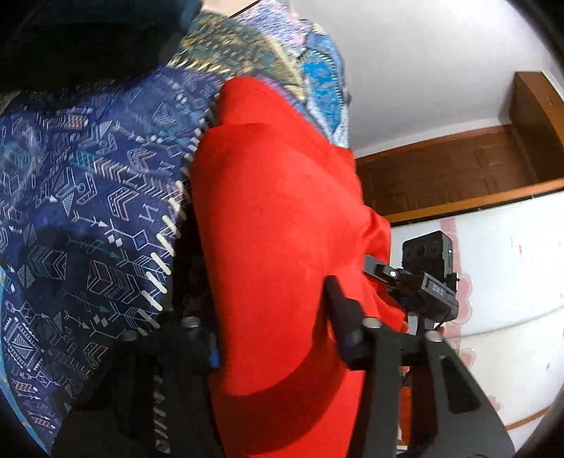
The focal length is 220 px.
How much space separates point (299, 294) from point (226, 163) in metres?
0.07

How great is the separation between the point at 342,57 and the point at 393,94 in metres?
0.54

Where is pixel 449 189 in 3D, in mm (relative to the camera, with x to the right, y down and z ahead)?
(1394, -317, 1395)

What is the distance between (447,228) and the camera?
3.091ft

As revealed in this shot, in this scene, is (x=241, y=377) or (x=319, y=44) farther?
(x=319, y=44)

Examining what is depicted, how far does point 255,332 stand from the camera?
0.08 m

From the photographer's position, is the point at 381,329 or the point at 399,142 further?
the point at 399,142

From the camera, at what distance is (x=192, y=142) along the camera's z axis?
0.11 m

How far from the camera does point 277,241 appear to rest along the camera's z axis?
95 mm

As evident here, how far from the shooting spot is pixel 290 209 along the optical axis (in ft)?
0.34

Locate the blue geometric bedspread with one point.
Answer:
[87,211]

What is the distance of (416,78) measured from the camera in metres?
1.06

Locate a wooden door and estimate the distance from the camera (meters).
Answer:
(458,169), 1.370 meters

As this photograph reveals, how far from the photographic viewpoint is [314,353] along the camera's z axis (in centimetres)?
9.2

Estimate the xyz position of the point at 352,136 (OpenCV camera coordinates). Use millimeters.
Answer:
(674, -878, 1887)

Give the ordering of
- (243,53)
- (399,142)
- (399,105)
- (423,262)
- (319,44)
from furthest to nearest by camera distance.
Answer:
(399,142), (399,105), (319,44), (423,262), (243,53)

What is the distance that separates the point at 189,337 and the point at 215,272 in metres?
0.03

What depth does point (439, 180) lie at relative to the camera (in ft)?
4.84

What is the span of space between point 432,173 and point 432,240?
1809 mm
